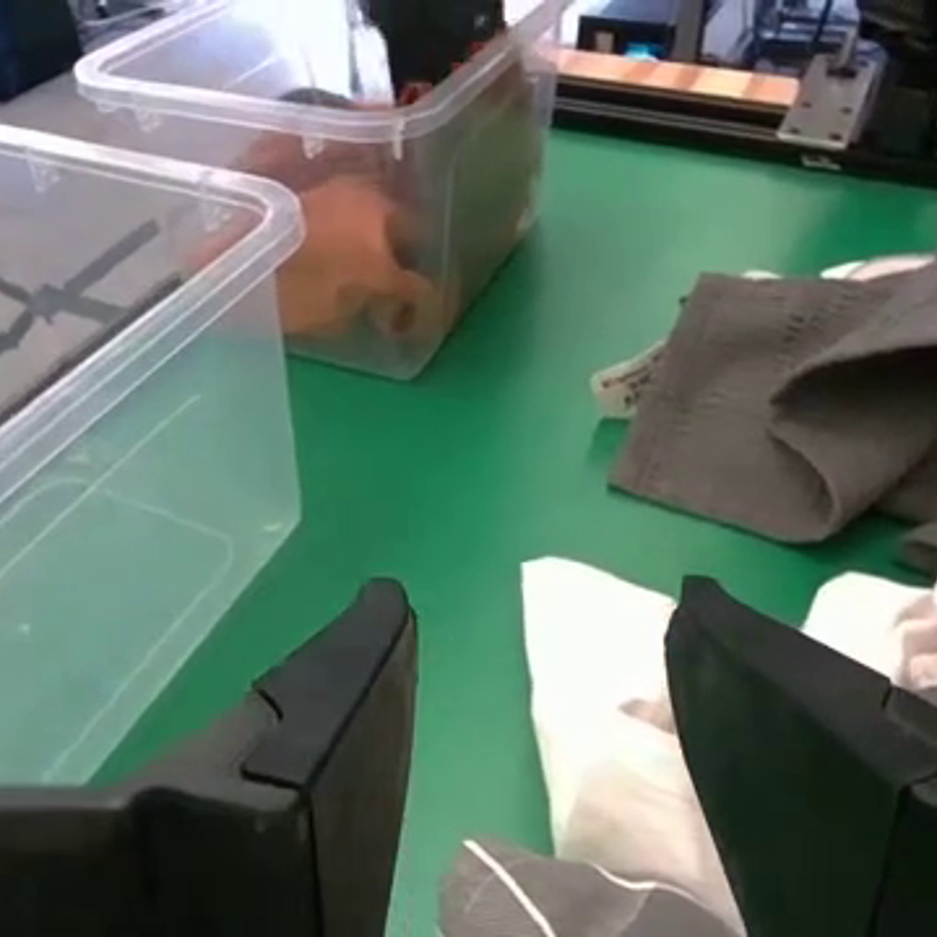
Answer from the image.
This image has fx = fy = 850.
(1) Give the up/down error between the gripper's forward axis and the dark grey towel located at 514,888, measured in the wrist camera view. (in centimetres) Use signs: + is up.
Solution: -11.2
(2) How deep is the dark grey towel located at 514,888 relative to the fingertips, in the gripper's pointing direction in centimetres?
Solution: 6.4
